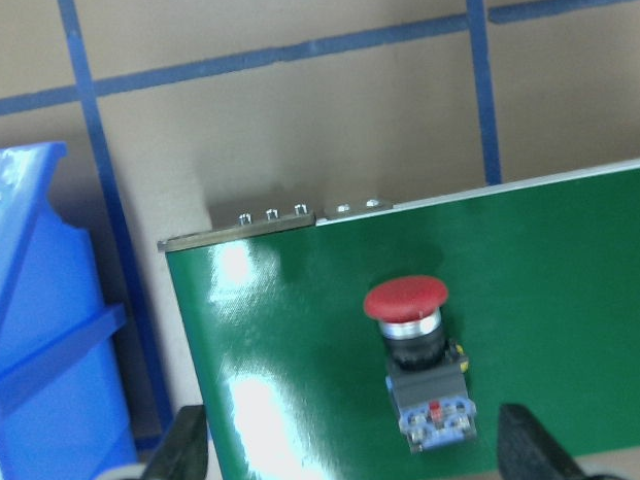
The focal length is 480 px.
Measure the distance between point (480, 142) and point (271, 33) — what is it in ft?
0.475

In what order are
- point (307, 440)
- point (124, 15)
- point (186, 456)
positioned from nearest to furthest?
point (186, 456) < point (307, 440) < point (124, 15)

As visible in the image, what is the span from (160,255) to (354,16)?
192mm

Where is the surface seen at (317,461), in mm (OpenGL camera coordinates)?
(-1, -121, -259)

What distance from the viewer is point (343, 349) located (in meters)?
0.249

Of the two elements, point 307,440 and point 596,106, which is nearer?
point 307,440

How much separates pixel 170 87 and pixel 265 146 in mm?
68

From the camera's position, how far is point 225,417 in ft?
0.841

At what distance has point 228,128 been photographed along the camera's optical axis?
29.8cm

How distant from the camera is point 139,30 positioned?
0.948 ft

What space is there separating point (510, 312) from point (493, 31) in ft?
0.552

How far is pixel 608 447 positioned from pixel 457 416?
8.9 centimetres

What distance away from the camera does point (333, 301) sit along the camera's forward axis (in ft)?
0.804

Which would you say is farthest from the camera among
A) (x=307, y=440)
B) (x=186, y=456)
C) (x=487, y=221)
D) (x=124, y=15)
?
(x=124, y=15)

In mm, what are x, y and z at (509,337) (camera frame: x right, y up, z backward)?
(98, -51, -248)

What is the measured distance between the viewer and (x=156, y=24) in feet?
0.946

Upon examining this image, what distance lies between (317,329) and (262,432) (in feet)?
0.215

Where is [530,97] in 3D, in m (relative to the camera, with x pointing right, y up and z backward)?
(0.129, 0.088, -0.294)

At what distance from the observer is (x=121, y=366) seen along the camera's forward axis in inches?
12.81

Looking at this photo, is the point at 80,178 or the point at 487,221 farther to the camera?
the point at 80,178

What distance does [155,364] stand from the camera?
12.80 inches

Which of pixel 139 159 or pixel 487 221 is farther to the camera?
pixel 139 159

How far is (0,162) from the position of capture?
0.249 meters
